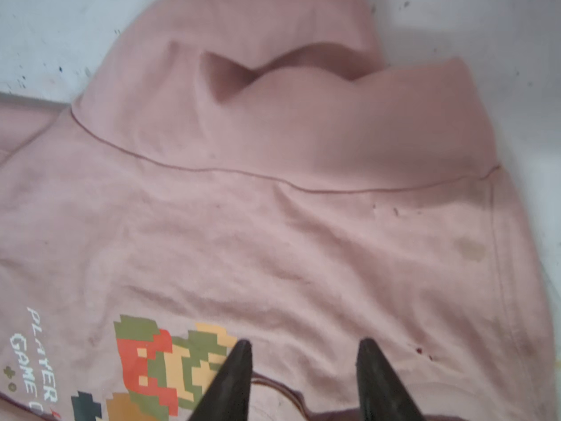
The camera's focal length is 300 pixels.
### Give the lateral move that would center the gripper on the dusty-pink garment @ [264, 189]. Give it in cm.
left 2.2 cm

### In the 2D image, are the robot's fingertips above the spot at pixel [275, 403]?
yes

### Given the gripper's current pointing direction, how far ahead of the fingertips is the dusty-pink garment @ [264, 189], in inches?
3.5 in

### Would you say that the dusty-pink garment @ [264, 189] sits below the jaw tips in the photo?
no

